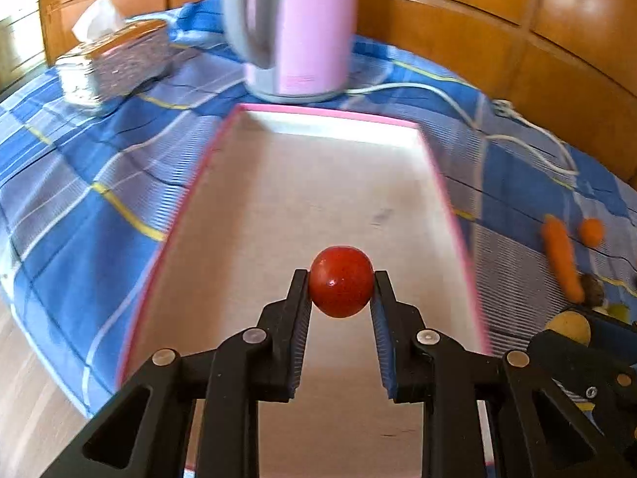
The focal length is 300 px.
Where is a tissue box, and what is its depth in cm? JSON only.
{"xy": [112, 60], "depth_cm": 28.2}
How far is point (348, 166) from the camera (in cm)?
27.5
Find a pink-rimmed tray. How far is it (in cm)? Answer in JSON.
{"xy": [322, 192], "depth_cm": 24.6}
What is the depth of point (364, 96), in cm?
38.3
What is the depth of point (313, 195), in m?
0.24
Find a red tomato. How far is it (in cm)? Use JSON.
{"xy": [342, 281], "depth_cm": 10.3}
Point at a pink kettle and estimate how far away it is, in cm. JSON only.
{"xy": [298, 6], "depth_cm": 26.8}
